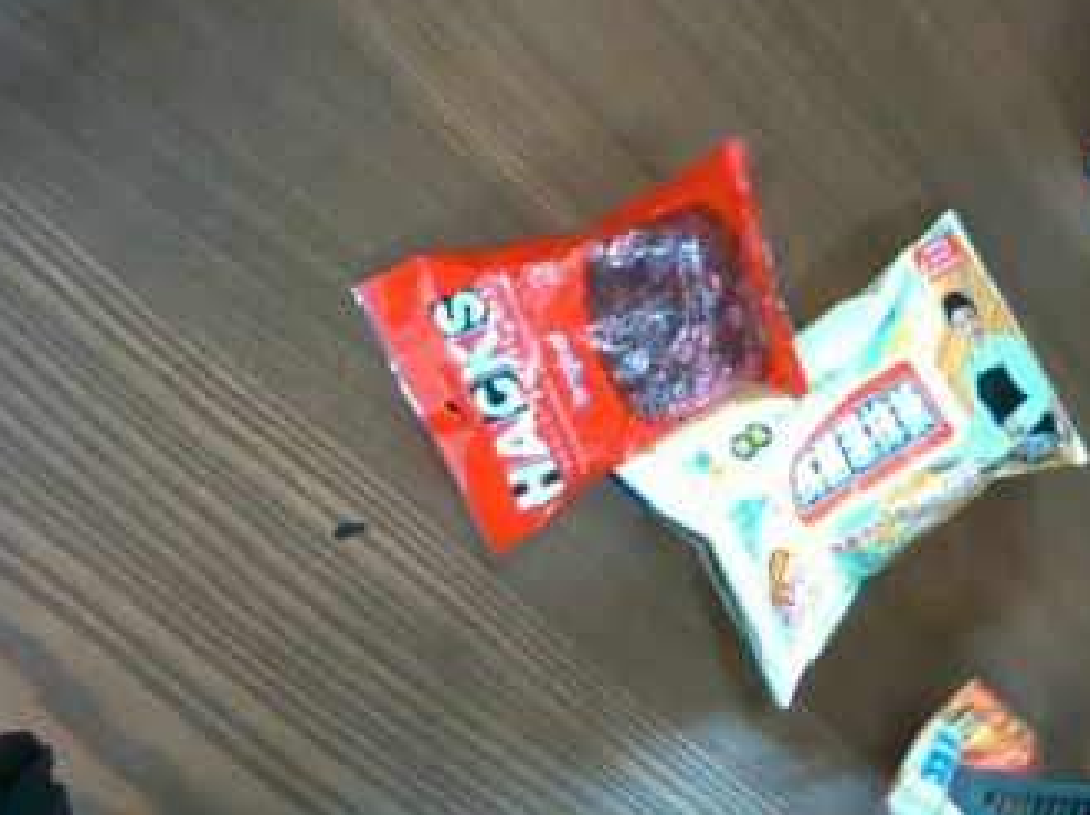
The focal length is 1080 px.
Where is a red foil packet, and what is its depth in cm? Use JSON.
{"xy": [578, 339], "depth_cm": 41.0}
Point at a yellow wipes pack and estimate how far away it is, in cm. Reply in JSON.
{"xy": [806, 485], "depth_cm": 47.0}
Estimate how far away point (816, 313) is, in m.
0.50
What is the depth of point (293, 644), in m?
0.41
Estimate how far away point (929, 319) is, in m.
0.49
